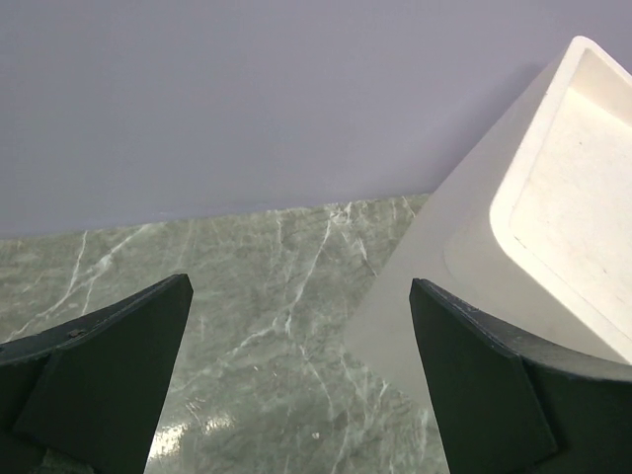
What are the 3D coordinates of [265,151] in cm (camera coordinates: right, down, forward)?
(-5.3, -9.5, 41.6)

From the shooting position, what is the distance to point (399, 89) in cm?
38.6

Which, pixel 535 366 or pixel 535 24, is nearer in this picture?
pixel 535 366

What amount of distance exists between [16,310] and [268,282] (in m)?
0.26

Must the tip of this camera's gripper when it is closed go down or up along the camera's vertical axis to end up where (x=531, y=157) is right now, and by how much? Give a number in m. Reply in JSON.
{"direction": "up", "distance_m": 0.071}

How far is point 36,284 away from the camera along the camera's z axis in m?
0.40

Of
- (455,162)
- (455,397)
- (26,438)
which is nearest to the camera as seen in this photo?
(26,438)

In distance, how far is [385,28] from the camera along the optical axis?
12.60 inches

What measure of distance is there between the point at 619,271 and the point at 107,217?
1.596 feet

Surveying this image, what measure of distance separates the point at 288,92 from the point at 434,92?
157 mm

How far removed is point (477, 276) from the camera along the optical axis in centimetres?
23.0

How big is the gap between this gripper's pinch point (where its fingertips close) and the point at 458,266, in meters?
0.13

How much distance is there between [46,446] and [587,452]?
0.09m

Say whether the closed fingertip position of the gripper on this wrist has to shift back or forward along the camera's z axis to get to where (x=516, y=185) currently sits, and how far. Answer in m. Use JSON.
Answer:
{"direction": "forward", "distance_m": 0.083}

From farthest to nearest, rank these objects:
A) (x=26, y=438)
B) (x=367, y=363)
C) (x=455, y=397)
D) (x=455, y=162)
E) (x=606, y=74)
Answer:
(x=455, y=162)
(x=367, y=363)
(x=606, y=74)
(x=455, y=397)
(x=26, y=438)

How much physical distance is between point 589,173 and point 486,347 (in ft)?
1.00

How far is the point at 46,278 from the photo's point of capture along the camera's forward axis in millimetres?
408

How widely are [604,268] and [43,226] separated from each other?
52.8cm

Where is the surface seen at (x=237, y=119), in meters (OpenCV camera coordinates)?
(-0.074, -0.114, 0.368)

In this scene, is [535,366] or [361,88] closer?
[535,366]

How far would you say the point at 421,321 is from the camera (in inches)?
5.30

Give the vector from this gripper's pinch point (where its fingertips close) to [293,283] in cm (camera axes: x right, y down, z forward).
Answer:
(-1.9, 3.6, 32.1)

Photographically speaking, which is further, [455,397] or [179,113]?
[179,113]

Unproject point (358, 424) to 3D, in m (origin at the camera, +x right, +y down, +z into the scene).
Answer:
(0.048, 0.199, 0.414)

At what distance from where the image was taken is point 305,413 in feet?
1.34

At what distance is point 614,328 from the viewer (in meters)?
0.21

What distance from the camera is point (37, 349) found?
77 mm
